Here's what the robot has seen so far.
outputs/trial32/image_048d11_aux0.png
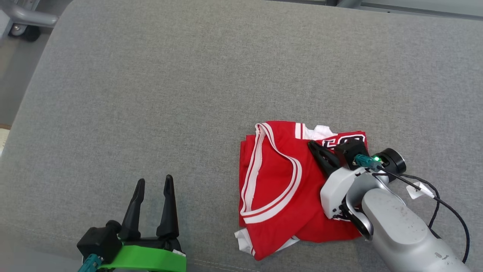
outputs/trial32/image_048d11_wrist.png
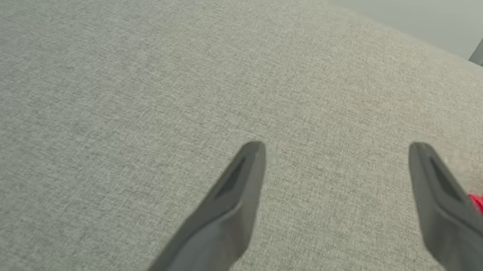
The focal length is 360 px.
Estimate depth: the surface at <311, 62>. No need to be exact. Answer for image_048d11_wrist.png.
28 cm.
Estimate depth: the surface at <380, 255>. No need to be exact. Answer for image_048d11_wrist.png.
17 cm.
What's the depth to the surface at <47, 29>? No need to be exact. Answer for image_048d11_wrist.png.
26 cm.
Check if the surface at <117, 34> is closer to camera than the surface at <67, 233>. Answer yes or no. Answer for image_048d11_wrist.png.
No.
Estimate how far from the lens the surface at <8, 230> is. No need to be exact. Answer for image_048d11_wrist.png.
17 cm.
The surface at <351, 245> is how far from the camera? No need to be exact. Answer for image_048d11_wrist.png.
17 cm.
